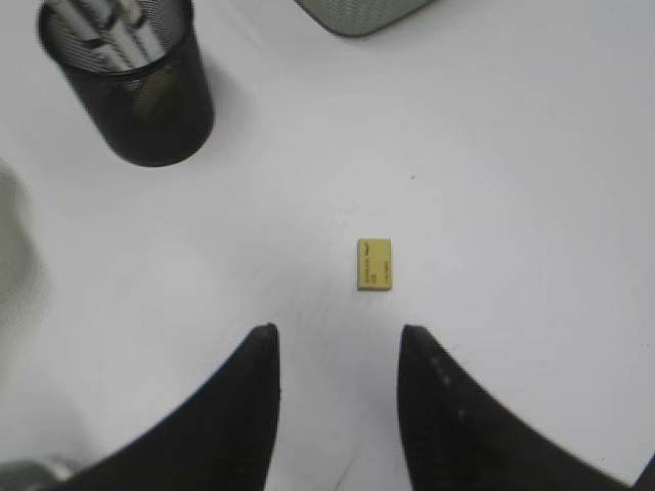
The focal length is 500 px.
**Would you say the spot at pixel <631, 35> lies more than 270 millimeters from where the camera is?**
Yes

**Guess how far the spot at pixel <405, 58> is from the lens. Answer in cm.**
Roughly 39.8 centimeters

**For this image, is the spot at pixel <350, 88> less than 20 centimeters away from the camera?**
No

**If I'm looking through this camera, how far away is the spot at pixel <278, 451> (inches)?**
Roughly 11.3 inches

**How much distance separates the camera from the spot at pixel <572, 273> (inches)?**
Roughly 13.3 inches

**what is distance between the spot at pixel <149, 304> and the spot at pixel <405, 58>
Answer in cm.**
Roughly 26.3 centimeters

